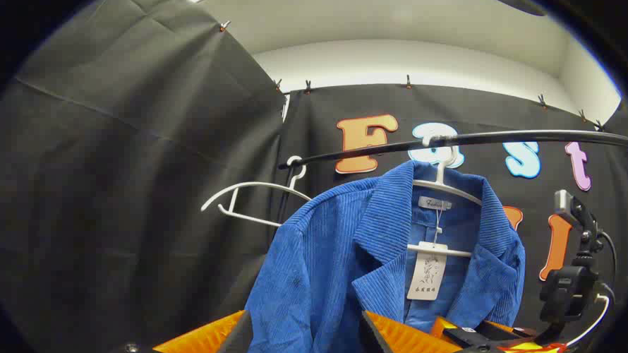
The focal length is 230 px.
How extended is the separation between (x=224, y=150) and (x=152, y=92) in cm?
39.0

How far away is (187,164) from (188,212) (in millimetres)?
177

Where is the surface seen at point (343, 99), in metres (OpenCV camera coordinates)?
(0.160, -0.472, 1.148)

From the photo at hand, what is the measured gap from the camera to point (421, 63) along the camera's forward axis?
1.500 m

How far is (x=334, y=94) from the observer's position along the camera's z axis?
1.190 meters

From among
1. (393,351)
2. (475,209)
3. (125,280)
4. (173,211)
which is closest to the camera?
(393,351)

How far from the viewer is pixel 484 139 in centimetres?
25.9

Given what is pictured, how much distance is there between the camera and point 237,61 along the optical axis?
0.827 meters

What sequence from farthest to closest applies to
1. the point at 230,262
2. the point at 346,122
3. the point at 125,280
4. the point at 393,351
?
the point at 346,122, the point at 230,262, the point at 125,280, the point at 393,351

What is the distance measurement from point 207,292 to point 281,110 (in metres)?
1.084

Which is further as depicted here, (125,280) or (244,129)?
(244,129)

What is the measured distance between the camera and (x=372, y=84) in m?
1.113

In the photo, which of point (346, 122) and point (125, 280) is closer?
point (125, 280)

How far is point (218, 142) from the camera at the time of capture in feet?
2.558

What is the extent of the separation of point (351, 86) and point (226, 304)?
4.435 feet

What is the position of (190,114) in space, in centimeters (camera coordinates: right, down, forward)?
(-40.0, -24.5, 64.4)

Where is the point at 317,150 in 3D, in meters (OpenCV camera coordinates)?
(0.015, -0.142, 1.082)

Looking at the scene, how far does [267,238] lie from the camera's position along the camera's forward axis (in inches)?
39.55

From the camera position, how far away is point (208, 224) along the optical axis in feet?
2.362

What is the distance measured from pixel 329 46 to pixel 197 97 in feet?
5.765

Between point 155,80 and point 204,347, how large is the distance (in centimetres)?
72.1

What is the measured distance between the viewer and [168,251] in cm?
55.1

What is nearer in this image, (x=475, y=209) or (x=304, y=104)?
(x=475, y=209)
